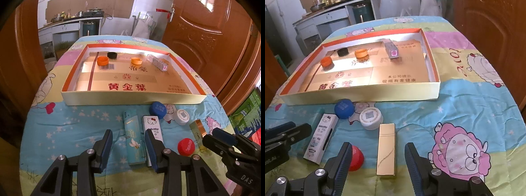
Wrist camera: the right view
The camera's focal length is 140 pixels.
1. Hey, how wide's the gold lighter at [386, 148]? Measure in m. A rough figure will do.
0.02 m
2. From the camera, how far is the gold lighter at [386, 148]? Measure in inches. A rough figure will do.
5 in
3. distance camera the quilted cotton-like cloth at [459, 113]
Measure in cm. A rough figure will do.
16 cm
